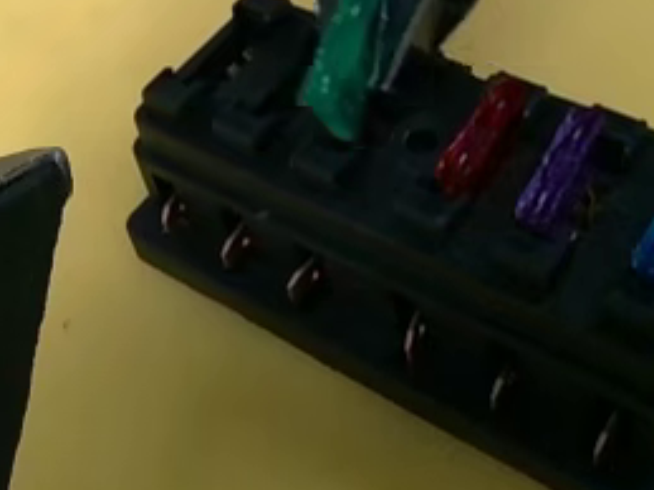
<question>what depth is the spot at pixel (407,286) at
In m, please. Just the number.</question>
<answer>0.139</answer>
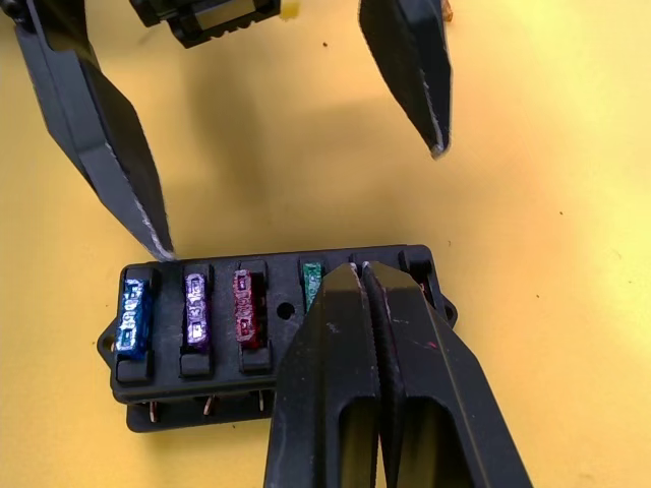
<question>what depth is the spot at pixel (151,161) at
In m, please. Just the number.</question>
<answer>0.115</answer>
